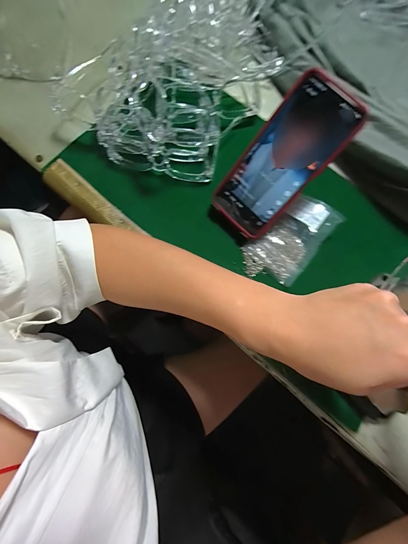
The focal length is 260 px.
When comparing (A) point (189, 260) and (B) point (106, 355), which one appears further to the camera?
(B) point (106, 355)

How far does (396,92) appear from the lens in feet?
1.34

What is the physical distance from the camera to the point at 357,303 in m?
0.18

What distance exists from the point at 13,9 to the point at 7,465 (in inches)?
26.33

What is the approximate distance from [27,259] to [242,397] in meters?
0.44

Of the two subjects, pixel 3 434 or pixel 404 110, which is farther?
pixel 404 110

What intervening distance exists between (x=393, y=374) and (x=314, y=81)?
0.27m

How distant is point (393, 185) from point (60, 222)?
1.299 feet

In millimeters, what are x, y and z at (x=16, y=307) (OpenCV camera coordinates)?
(-152, 29, 211)

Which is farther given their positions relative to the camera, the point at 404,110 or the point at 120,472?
the point at 404,110

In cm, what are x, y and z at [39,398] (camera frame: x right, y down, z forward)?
(-11.6, 8.9, 18.3)

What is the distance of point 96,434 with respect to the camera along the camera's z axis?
22.0 cm

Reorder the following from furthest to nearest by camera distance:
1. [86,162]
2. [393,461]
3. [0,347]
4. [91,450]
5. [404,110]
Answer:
1. [404,110]
2. [86,162]
3. [393,461]
4. [91,450]
5. [0,347]

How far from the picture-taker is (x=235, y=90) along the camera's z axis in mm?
413

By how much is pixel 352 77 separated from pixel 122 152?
34.4 centimetres

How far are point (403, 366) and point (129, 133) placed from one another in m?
0.38

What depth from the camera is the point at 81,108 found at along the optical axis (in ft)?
1.26

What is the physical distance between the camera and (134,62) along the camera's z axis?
334 millimetres

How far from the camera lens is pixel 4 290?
0.20 meters

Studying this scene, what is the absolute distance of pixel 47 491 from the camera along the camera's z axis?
6.78 inches

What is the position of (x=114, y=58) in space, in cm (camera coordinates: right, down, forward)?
(-11.3, -27.1, 32.9)

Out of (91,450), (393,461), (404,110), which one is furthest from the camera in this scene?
(404,110)

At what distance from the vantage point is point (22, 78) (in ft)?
1.27
